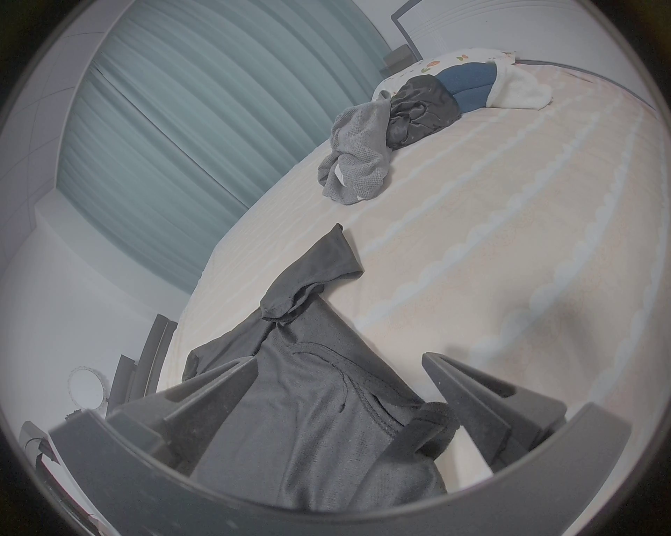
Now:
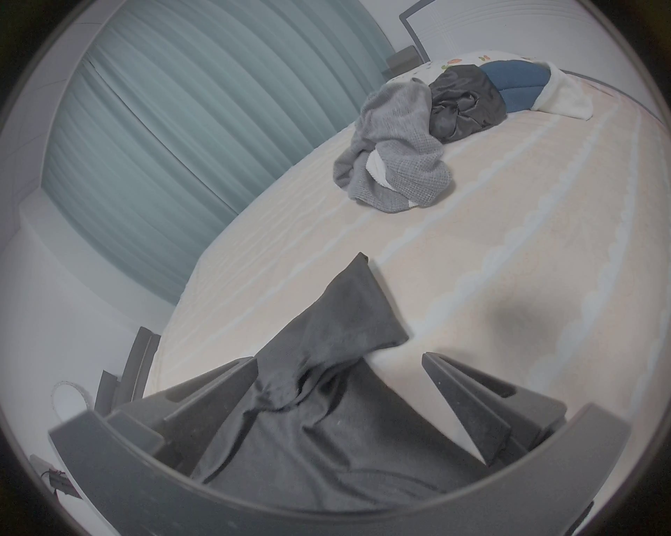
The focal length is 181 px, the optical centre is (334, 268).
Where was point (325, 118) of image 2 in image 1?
[326, 117]
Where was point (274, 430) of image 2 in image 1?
[262, 338]
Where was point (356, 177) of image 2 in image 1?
[328, 180]
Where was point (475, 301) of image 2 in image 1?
[374, 253]
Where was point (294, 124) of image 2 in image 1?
[297, 124]
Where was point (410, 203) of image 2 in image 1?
[358, 197]
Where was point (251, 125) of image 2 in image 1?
[257, 126]
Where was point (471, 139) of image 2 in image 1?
[420, 142]
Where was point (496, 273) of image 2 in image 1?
[390, 236]
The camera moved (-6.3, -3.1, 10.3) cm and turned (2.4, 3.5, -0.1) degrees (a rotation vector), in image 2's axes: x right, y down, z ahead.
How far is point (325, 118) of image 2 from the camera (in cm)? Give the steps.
Same point in image 1: (326, 117)
Lens distortion: too large to triangulate
Depth ≈ 102.3 cm
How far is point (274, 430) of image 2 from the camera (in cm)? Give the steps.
Same point in image 1: (262, 338)
Lens distortion: too large to triangulate
Depth ≈ 11.8 cm
